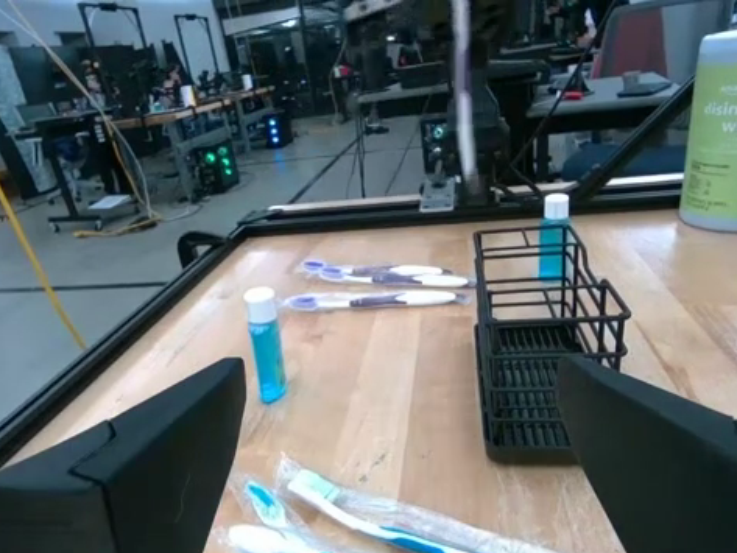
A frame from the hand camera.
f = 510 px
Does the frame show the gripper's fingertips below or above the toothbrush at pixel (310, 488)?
Above.

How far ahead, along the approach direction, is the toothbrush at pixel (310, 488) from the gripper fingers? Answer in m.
0.155 m.

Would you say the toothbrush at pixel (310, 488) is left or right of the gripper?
Left.

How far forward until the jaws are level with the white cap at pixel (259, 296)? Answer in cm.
26.5 cm.

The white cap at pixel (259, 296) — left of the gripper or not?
Yes.

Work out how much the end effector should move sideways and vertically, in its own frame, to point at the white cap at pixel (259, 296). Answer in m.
0.082 m to the left, 0.085 m down.

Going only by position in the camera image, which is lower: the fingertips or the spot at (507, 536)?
The spot at (507, 536).

